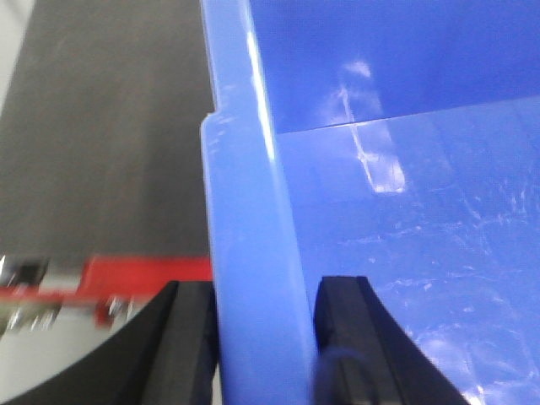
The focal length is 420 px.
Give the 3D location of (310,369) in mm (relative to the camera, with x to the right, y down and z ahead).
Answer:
(11, 39, 87)

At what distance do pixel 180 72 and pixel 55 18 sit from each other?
0.736 ft

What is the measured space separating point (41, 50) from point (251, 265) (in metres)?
0.63

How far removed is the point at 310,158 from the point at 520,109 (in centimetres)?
16.6

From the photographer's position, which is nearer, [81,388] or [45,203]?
[81,388]

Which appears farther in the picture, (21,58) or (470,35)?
(21,58)

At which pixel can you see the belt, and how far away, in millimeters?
(110, 126), 544 millimeters

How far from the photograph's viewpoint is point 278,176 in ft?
0.39

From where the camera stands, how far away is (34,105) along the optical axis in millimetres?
559

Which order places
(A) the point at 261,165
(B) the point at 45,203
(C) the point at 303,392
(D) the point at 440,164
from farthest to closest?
(B) the point at 45,203
(D) the point at 440,164
(A) the point at 261,165
(C) the point at 303,392

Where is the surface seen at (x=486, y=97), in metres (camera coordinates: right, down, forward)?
(0.169, -0.065, 0.315)

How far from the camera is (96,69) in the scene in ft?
1.94

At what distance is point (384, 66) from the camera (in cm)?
26.5

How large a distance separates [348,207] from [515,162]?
5.07 inches

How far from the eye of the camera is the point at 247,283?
0.332 feet

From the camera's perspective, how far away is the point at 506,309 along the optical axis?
0.863 ft

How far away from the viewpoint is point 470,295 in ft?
0.86

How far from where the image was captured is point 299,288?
0.10 m

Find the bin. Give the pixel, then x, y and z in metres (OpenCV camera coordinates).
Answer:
[405, 186], at (0.104, 0.002, 0.299)
